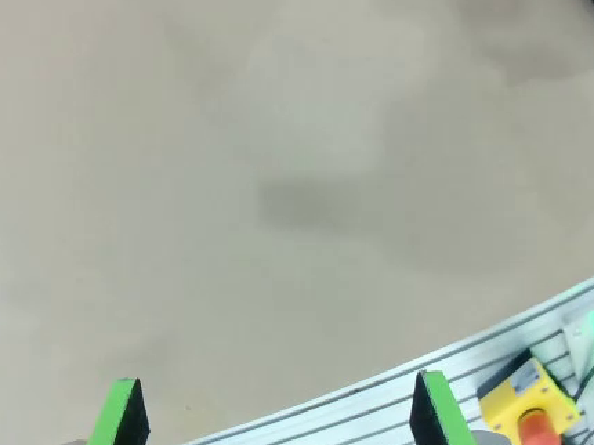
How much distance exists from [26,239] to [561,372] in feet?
1.67

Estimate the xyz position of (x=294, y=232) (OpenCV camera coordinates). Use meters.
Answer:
(-0.001, 0.006, 0.307)

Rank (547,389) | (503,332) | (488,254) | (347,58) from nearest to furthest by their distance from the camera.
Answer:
(347,58)
(488,254)
(547,389)
(503,332)

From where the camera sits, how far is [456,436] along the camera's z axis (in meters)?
0.10

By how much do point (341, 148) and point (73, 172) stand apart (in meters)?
0.18

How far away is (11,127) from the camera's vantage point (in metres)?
0.31

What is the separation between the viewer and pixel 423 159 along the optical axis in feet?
0.93

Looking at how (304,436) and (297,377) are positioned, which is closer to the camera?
(297,377)

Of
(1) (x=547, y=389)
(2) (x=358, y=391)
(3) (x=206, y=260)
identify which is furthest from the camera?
(2) (x=358, y=391)

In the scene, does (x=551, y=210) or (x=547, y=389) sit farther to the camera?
(x=547, y=389)

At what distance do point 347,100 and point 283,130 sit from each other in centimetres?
4.1

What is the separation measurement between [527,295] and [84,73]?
31.8cm

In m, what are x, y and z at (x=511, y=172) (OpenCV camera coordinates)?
(0.127, -0.031, 0.278)

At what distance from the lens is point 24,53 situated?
292 millimetres

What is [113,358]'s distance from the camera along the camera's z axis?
13.96 inches

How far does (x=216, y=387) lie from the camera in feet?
1.15

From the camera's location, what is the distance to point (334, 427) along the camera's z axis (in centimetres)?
51.0

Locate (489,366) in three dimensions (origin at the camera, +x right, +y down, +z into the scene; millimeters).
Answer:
(195, 142, 463)

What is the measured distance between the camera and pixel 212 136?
0.967ft

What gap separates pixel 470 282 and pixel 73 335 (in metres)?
0.29

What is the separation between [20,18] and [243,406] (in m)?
0.32

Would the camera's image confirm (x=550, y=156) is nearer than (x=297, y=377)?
Yes

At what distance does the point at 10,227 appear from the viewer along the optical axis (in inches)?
13.09
